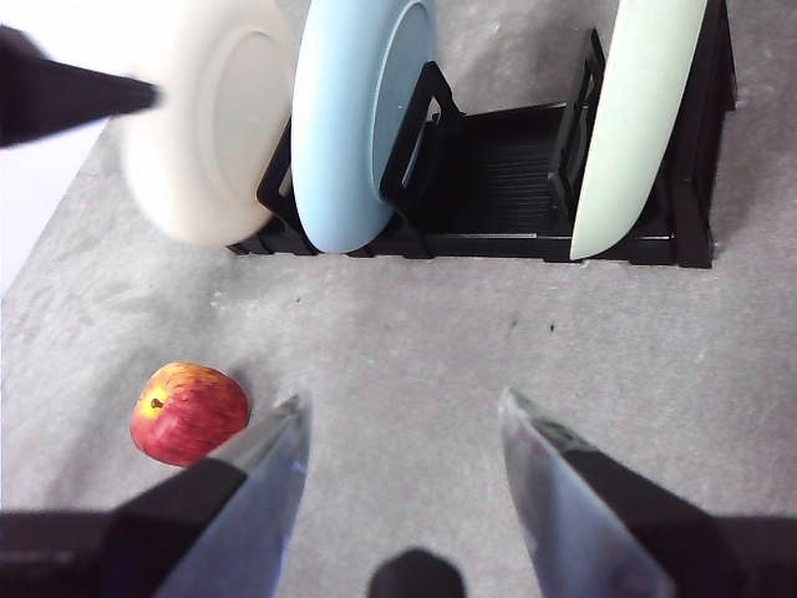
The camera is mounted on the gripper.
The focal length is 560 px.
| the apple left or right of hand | left |
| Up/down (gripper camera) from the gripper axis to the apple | down |
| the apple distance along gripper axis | 21.1 cm |
